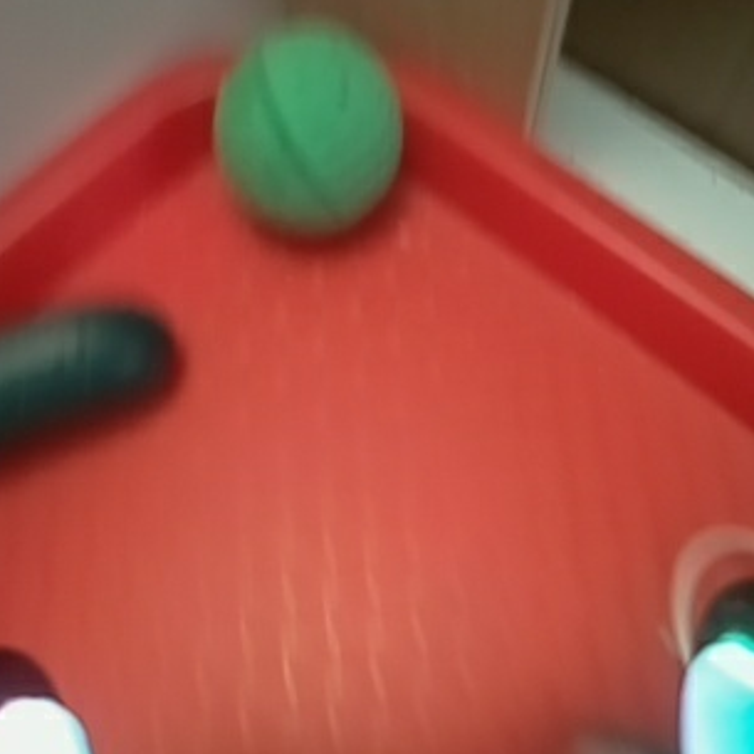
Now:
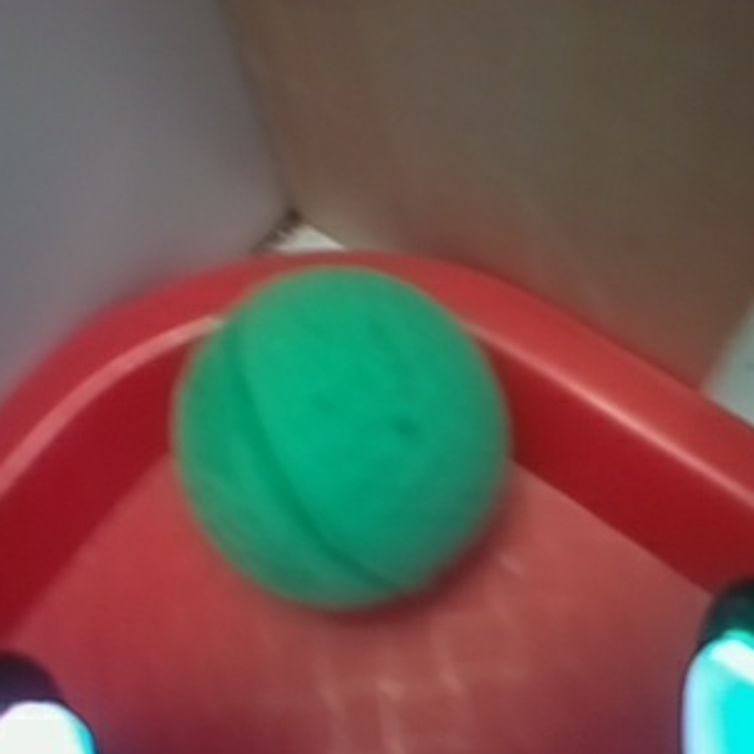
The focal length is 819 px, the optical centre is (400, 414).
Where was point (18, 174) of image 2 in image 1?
out of view
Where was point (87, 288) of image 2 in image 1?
[160, 47]
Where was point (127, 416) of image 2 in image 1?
[177, 129]
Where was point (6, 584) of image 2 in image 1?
[93, 221]
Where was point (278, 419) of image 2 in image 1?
[277, 88]
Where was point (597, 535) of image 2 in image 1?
[458, 226]
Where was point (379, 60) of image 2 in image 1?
out of view
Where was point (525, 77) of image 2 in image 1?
out of view
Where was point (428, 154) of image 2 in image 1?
out of view
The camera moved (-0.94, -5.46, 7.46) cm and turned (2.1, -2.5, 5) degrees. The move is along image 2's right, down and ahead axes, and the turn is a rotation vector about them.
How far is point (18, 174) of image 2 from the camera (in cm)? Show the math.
Same point in image 1: out of view, so can't triangulate
Depth ≈ 9.6 cm
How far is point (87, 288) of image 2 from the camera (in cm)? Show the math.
Same point in image 1: (160, 47)
Lens distortion: too large to triangulate
Depth ≈ 11.4 cm
